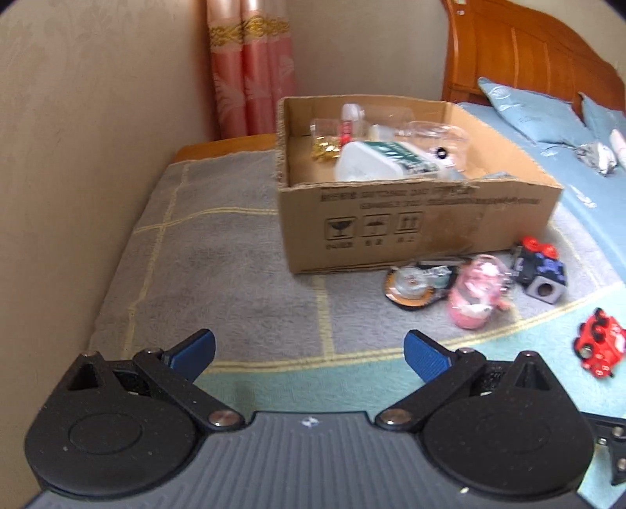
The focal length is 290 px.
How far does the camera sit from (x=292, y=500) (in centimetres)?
3.5

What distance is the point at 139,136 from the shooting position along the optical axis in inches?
11.46

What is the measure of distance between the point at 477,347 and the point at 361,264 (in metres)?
0.11

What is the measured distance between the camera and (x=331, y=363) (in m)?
0.17

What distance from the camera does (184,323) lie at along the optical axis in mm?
194

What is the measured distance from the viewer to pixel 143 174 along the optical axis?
0.31m

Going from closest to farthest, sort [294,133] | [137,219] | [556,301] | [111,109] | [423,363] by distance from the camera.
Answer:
[423,363], [556,301], [111,109], [137,219], [294,133]

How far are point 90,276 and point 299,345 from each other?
0.620 feet

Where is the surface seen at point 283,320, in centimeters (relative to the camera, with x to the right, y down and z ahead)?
(-1.8, 3.9, 19.7)

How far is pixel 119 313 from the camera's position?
0.20m

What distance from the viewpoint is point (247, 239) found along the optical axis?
9.78 inches

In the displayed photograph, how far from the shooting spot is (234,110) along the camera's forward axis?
0.58 meters

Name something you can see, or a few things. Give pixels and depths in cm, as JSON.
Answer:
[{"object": "cardboard box", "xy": [418, 219], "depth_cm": 19.4}]

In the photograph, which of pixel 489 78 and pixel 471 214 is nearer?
pixel 471 214

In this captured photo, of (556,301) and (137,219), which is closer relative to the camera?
(556,301)

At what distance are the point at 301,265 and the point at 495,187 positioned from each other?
0.16 metres

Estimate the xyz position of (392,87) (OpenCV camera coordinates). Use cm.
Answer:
(38.7, -83.4, 116.2)

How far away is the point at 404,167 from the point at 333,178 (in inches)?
4.08
